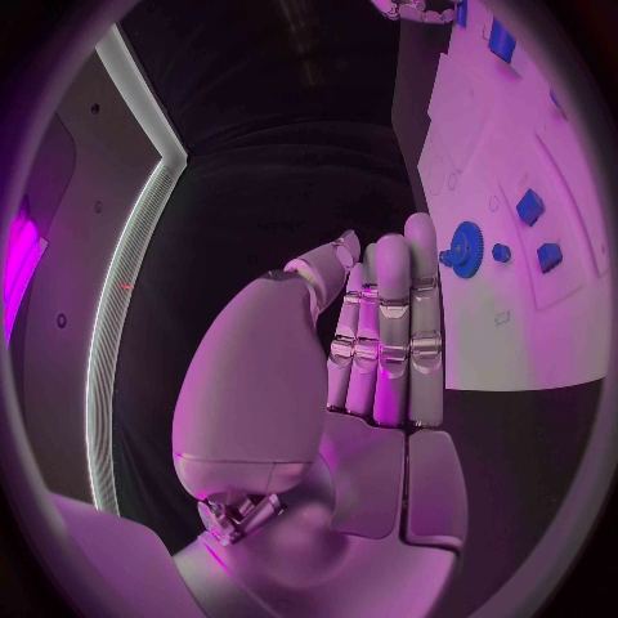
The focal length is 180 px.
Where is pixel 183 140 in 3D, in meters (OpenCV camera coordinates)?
(-1.168, -1.213, 1.035)

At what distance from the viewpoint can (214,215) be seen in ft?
2.638

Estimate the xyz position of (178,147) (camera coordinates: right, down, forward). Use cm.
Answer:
(-121.2, -116.4, 103.3)

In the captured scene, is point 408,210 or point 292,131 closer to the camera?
point 408,210

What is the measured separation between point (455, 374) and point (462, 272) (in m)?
0.117

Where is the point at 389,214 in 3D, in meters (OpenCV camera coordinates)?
(0.291, -0.287, 0.593)

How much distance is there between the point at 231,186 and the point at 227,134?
1.893ft

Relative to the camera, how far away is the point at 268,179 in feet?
2.522

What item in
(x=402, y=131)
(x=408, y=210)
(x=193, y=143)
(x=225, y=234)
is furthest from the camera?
(x=193, y=143)

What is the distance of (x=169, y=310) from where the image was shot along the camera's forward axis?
73.6cm

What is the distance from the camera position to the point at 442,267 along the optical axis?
0.241 metres

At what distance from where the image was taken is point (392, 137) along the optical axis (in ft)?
2.277

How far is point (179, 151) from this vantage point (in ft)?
3.456

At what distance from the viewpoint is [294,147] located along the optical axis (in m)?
0.796

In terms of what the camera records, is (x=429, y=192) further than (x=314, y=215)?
No

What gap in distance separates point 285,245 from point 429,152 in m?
0.527

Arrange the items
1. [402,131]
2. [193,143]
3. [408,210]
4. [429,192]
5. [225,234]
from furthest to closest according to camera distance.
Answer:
[193,143], [225,234], [408,210], [402,131], [429,192]

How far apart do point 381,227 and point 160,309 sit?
45.24 inches

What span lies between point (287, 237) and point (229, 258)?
0.272 meters

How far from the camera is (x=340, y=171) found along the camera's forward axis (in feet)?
2.256

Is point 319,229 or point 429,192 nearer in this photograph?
point 429,192

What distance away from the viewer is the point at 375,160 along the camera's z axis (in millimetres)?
669

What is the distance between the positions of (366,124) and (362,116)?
0.169 feet
